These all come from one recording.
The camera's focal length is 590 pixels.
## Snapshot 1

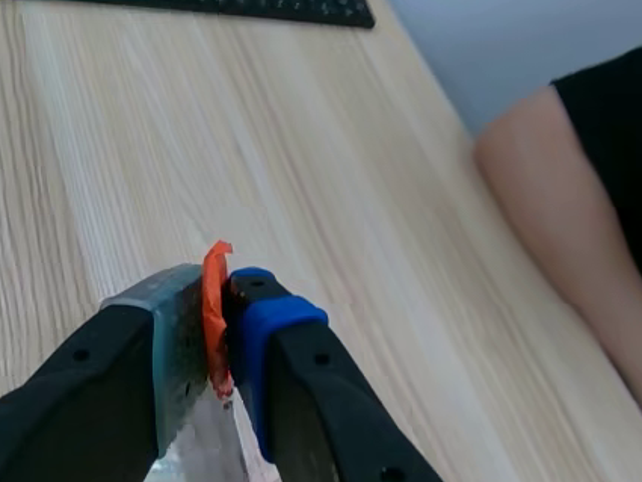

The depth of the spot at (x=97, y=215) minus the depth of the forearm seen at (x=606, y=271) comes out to -4.9 inches.
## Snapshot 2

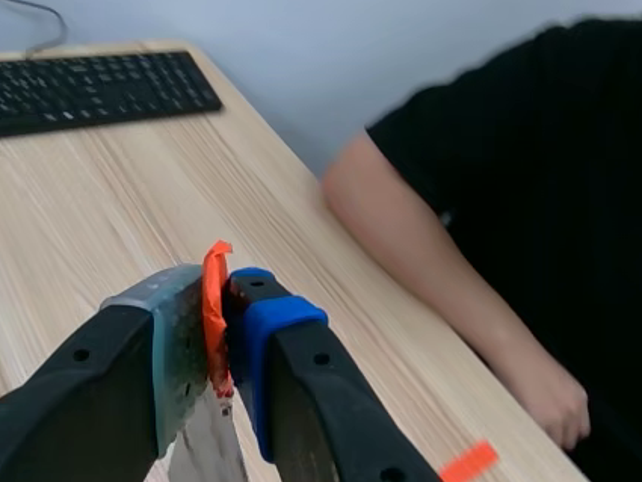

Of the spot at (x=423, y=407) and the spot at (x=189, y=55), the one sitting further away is the spot at (x=189, y=55).
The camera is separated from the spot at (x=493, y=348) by 23.5 inches.
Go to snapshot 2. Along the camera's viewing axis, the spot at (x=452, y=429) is 20.6 inches out.
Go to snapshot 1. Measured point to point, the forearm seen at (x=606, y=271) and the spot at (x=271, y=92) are 12.7 inches apart.
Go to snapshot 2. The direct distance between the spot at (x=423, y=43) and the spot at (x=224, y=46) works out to 10.8 inches.
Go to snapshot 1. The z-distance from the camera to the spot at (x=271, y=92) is 20.7 inches.
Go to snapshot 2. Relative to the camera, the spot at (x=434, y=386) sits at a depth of 21.7 inches.
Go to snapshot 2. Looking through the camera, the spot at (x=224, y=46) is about 33.0 inches away.
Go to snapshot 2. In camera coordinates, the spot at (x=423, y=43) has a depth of 32.8 inches.
